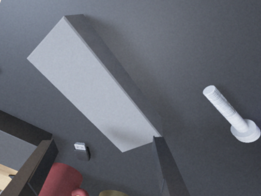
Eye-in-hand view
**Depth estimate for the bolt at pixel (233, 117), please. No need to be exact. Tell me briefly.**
5 in, roughly.

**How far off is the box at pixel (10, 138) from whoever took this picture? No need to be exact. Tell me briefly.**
About 7 in from the camera.

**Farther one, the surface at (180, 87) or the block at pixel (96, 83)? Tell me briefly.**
The surface at (180, 87) is the more distant one.

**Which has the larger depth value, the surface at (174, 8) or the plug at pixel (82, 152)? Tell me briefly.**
The plug at pixel (82, 152), it's more distant.

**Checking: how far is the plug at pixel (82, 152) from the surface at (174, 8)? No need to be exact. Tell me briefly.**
7 in

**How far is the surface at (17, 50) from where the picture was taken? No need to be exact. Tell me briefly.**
The depth is 5 in.

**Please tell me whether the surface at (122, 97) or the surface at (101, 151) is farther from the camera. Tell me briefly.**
That's the surface at (101, 151).

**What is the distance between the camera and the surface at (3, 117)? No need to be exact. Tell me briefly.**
Around 7 in.

